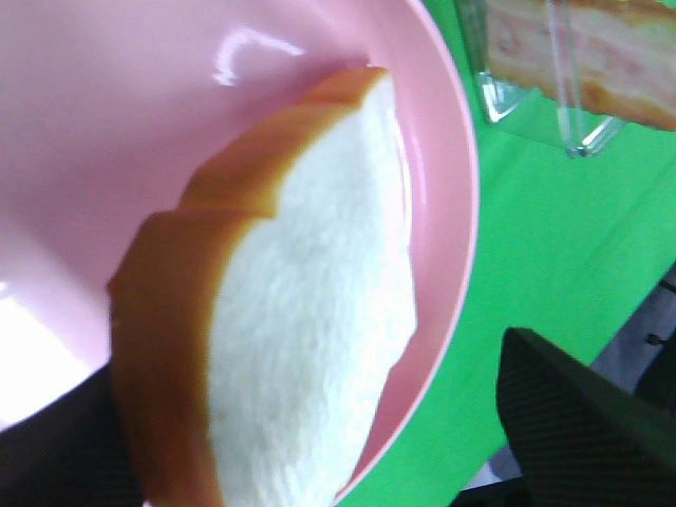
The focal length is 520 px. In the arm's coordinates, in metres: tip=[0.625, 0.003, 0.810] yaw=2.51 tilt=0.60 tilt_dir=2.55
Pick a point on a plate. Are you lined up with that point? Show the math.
Plate: pixel (123, 92)
Spot straight below the gripper: (215, 266)
Gap right in the picture ≈ -0.024 m
Gap up in the picture ≈ 0.057 m
Picture right, in the arm's axes = (cos(yaw), sin(yaw)) = (cos(2.51), sin(2.51)) = (-0.807, 0.590)
Picture up, in the arm's axes = (-sin(yaw), cos(yaw)) = (-0.590, -0.807)
Move = gap right × picture right + gap up × picture up = -0.024 × (-0.807, 0.590) + 0.057 × (-0.590, -0.807) = (-0.014, -0.060) m
New position = tip + move = (0.625, 0.003) + (-0.014, -0.060) = (0.611, -0.057) m
Distance to move = √((-0.014)² + (-0.060)²) = 0.062 m
Lined up (within 0.02 m)? 0.062 ≥ 0.02, so no
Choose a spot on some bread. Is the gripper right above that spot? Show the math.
Bread: pixel (623, 41)
Spot straight below the gripper: (215, 266)
Gap right in the picture ≈ 0.121 m
Gap up in the picture ≈ 0.074 m
Picture right, in the arm's axes = (cos(yaw), sin(yaw)) = (cos(2.51), sin(2.51)) = (-0.807, 0.590)
Picture up, in the arm's axes = (-sin(yaw), cos(yaw)) = (-0.590, -0.807)
Move = gap right × picture right + gap up × picture up = 0.121 × (-0.807, 0.590) + 0.074 × (-0.590, -0.807) = (-0.141, 0.012) m
New position = tip + move = (0.625, 0.003) + (-0.141, 0.012) = (0.484, 0.015) m
Distance to move = √((-0.141)² + 0.012²) = 0.142 m
Lined up (within 0.02 m)? 0.142 ≥ 0.02, so no
